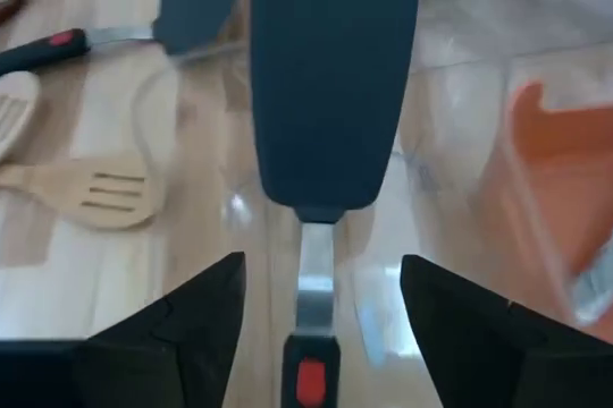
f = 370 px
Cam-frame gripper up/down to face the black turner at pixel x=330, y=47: up
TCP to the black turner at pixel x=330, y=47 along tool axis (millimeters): 89
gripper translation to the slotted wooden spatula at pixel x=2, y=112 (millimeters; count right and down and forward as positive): (-250, -21, 217)
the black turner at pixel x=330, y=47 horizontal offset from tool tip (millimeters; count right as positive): 8
